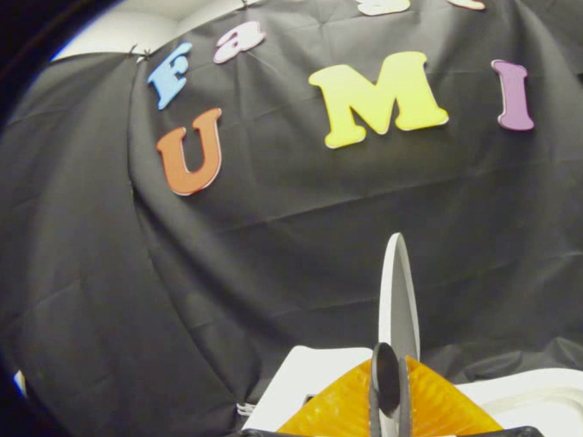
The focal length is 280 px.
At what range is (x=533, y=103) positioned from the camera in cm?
61.6

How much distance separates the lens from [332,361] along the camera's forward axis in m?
0.48

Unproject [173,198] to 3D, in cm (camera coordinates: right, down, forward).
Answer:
(-52.5, -11.3, 112.1)

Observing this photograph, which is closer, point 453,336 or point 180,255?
point 453,336

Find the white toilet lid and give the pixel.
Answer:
[398,292]

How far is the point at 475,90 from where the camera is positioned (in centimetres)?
68.6

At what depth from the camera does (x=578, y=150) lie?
21.82 inches

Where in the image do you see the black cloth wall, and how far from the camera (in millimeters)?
(316, 266), 1001 millimeters

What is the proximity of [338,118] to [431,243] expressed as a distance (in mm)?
579

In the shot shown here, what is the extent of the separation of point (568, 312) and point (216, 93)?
1.76m

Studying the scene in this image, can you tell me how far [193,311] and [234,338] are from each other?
24.3 centimetres

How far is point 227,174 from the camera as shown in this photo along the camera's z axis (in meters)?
1.03

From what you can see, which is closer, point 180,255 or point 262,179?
point 262,179

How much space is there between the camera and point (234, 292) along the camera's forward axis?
1149 millimetres

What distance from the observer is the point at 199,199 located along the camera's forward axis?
1088 mm

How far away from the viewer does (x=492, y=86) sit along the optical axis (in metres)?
0.66

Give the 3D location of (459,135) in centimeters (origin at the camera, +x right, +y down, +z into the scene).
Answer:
(50.6, -33.2, 74.4)

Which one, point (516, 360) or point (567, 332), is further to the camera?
point (516, 360)

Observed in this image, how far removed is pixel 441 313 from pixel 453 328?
0.358 ft
